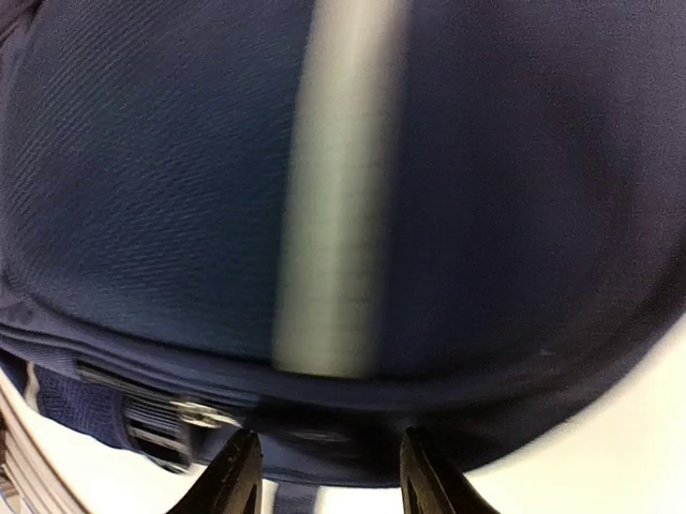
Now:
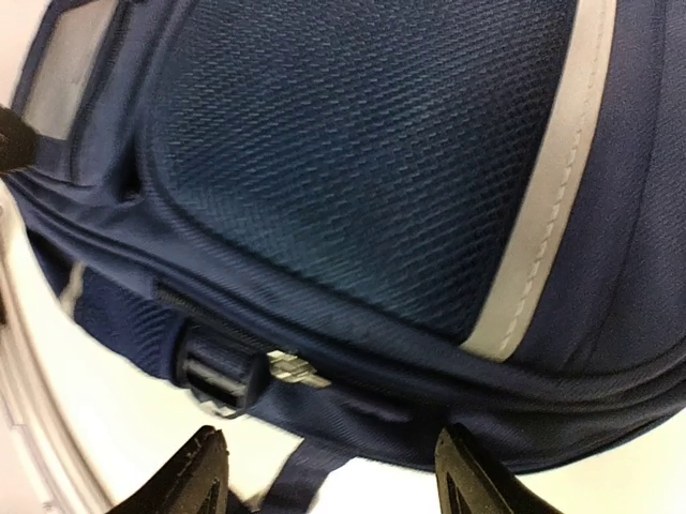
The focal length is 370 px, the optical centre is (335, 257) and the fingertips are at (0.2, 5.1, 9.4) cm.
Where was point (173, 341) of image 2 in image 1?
[119, 414]
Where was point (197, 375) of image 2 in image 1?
[147, 439]
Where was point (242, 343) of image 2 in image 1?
[159, 401]
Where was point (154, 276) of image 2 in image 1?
[73, 357]
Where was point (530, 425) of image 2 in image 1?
[469, 418]
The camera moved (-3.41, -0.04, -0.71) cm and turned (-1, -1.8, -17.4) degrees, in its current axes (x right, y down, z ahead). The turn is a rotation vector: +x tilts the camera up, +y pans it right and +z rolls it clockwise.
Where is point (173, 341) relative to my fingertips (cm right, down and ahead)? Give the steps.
In image 1: (119, 414)
Lens distortion: too large to triangulate
Depth by eye ≈ 13.7 cm
Right of the camera ≈ -6.5 cm
Down from the camera ≈ 3.4 cm
From the fingertips = (right, down, depth) − fingertips = (-6.5, 3.4, 13.7) − (0.2, 5.1, 9.4) = (-6.7, -1.7, 4.3) cm
If I closed now, would that point be between the fingertips? no
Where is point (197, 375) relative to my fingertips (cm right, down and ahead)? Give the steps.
In image 1: (147, 439)
Lens distortion: too large to triangulate
Depth by eye ≈ 13.1 cm
Right of the camera ≈ -5.3 cm
Down from the camera ≈ 4.5 cm
From the fingertips = (right, down, depth) − fingertips = (-5.3, 4.5, 13.1) − (0.2, 5.1, 9.4) = (-5.5, -0.6, 3.7) cm
If I closed now, would that point be between the fingertips? no
